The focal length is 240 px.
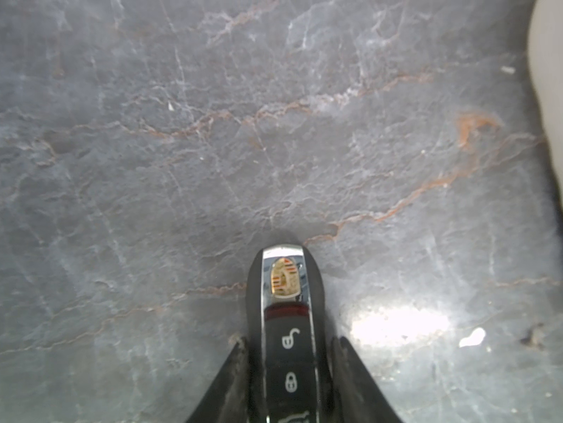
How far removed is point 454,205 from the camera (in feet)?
0.31

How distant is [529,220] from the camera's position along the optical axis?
0.311 feet

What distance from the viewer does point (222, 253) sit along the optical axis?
0.10 meters

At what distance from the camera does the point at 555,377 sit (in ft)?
0.32

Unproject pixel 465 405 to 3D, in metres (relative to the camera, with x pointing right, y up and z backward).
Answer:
(0.079, -0.078, -0.097)

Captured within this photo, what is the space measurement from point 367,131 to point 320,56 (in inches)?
1.31

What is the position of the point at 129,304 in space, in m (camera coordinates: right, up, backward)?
(-0.061, -0.035, -0.097)

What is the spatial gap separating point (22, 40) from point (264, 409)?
0.502 ft

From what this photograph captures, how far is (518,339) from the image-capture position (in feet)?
0.32

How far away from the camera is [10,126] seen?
3.75 inches

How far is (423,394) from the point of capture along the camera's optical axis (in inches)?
3.80

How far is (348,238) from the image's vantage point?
3.75 inches

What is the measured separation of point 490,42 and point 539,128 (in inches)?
1.52

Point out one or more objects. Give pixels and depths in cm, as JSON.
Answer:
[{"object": "key", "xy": [286, 292], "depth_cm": 8.3}]

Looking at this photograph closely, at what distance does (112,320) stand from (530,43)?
7.84 inches
